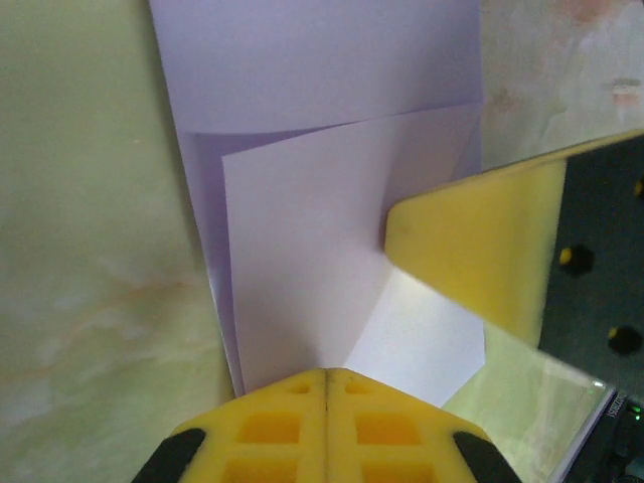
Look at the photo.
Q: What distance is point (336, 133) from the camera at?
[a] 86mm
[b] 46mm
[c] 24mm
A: a
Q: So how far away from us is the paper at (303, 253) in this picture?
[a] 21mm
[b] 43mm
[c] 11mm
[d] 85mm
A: d
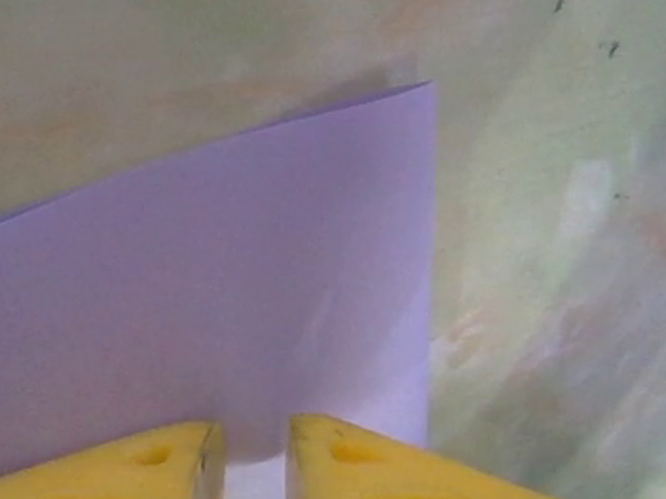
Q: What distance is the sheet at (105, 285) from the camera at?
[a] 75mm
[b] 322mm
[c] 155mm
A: a
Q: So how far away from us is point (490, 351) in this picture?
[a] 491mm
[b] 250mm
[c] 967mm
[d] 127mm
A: d
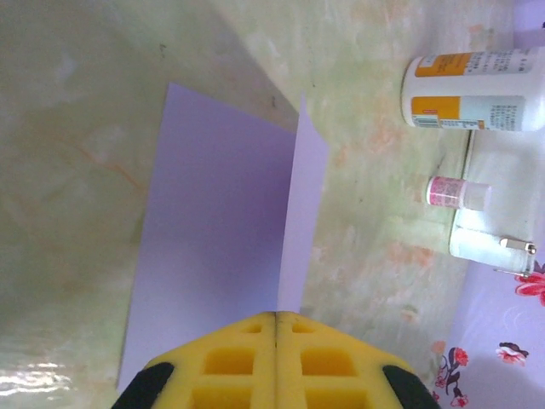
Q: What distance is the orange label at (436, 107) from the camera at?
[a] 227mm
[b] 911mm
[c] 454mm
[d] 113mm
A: a
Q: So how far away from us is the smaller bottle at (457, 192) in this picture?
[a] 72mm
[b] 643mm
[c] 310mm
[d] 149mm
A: c
